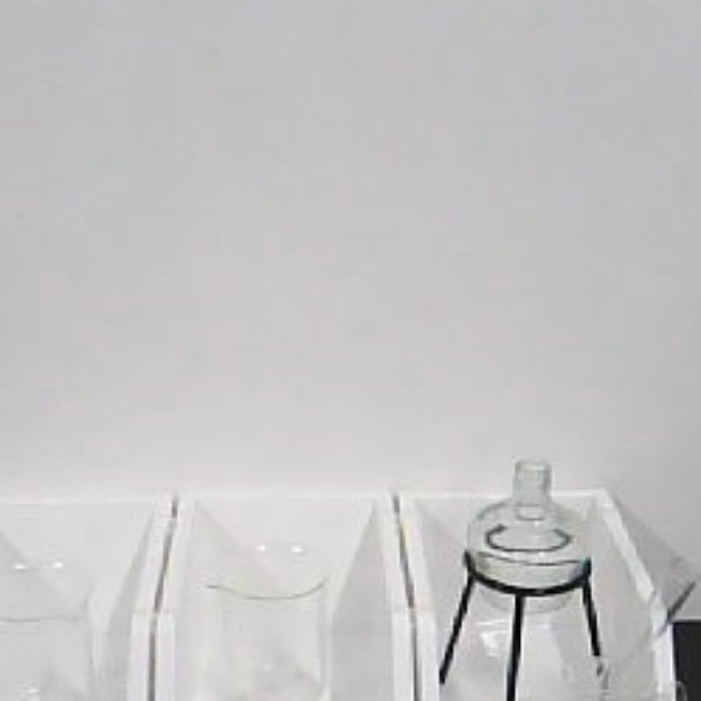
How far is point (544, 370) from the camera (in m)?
0.970
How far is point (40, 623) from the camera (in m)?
1.008
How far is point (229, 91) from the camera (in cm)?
88.4
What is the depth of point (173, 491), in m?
0.990
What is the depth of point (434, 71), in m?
0.885
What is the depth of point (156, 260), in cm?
92.7
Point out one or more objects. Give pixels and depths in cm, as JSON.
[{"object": "small glass tube", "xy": [660, 623], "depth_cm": 83.7}, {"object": "black wire tripod stand", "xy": [516, 620], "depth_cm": 102.0}, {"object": "round glass flask", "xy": [533, 539], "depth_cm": 89.3}]
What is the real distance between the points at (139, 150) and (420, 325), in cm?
22.0
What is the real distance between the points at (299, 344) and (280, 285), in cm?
4.3
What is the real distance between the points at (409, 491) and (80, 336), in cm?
25.6
